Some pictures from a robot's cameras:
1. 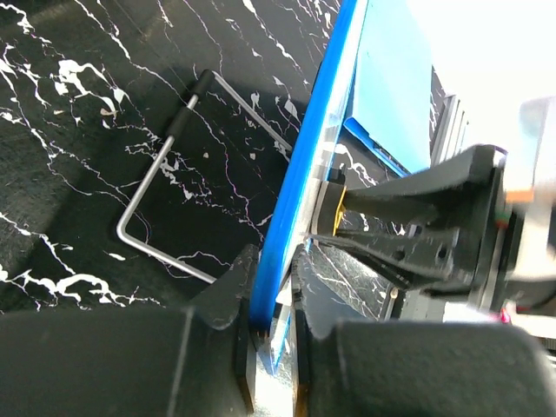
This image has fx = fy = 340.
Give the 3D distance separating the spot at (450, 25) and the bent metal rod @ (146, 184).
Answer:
about 68 cm
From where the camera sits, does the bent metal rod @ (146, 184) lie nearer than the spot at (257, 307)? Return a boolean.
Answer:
false
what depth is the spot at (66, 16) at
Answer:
about 21 cm
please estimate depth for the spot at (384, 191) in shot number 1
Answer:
about 22 cm
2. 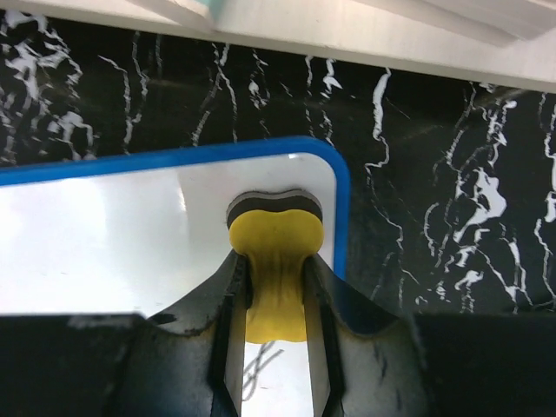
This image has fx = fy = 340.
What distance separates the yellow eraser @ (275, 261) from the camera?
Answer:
about 13 cm
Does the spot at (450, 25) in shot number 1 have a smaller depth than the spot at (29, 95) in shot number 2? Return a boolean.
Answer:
false
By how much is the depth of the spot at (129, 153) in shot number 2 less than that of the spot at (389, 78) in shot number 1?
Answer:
25 cm
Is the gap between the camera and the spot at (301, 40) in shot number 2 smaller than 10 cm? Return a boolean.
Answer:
false
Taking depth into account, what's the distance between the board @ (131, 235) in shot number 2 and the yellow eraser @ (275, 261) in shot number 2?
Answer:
about 6 cm
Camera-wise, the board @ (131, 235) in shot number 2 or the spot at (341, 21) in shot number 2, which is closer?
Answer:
the board @ (131, 235) in shot number 2
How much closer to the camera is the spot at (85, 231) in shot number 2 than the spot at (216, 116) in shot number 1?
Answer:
15 cm
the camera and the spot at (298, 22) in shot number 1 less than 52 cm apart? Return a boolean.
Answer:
true
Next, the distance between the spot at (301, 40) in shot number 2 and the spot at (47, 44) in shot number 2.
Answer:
about 19 cm
